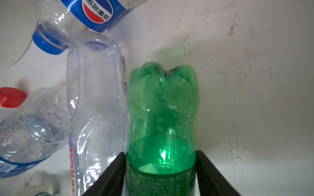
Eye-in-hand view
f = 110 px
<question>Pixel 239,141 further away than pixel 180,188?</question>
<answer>yes</answer>
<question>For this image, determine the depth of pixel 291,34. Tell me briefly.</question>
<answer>Looks like 97 millimeters.</answer>
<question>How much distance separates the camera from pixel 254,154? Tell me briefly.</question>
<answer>Close to 106 millimeters.</answer>
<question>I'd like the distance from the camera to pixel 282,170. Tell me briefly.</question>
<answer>101 millimeters.</answer>
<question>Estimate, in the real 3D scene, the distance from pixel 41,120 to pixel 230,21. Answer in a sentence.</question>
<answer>That's roughly 209 millimeters.</answer>
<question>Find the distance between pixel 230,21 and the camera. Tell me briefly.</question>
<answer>108 millimeters or so.</answer>
